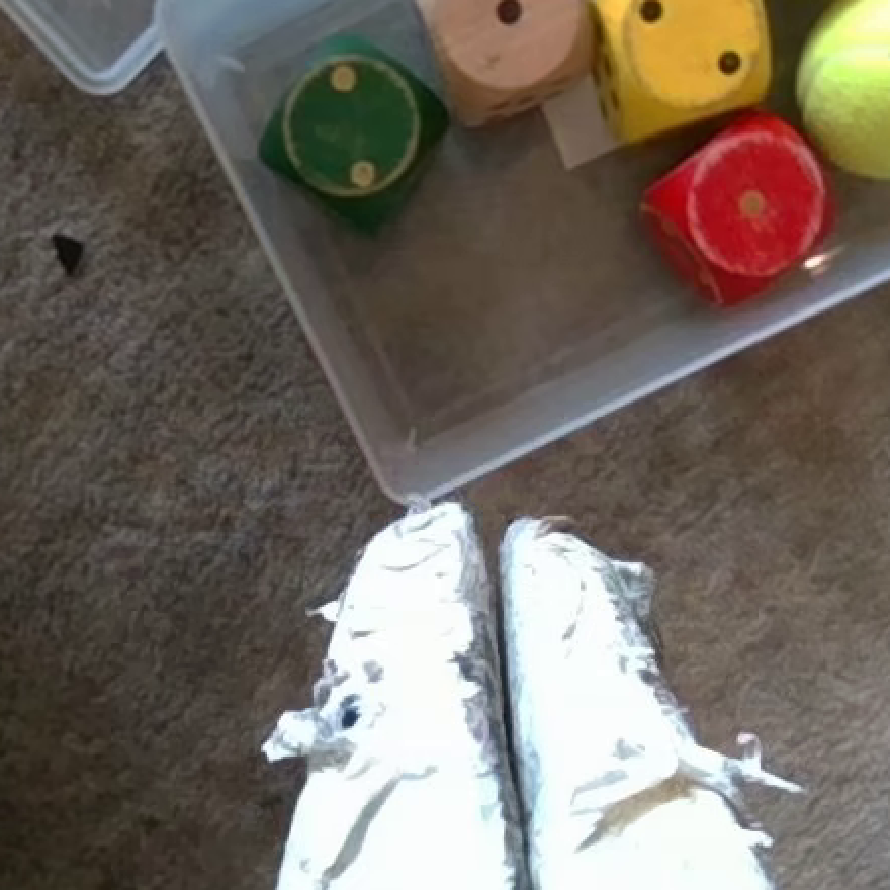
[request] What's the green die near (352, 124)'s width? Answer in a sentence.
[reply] From the image, the width of the green die near (352, 124) is estimated at 0.050 m.
